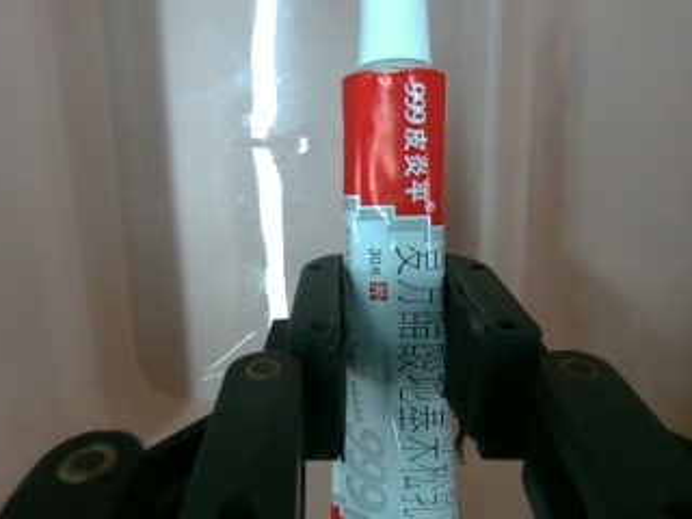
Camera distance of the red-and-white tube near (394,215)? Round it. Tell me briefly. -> The red-and-white tube near (394,215) sits 9 cm from the camera.
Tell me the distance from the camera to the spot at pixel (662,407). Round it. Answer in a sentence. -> As far as I can tell, the spot at pixel (662,407) is 18 cm from the camera.
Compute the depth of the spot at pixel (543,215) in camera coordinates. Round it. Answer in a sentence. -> The camera sees the spot at pixel (543,215) at a depth of 17 cm.
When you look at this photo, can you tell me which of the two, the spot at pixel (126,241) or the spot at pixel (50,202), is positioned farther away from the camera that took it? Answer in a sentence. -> Out of the spot at pixel (126,241) and the spot at pixel (50,202), the one further from the camera is the spot at pixel (126,241).
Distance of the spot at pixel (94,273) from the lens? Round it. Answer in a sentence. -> Relative to the camera, the spot at pixel (94,273) sits at a depth of 18 cm.
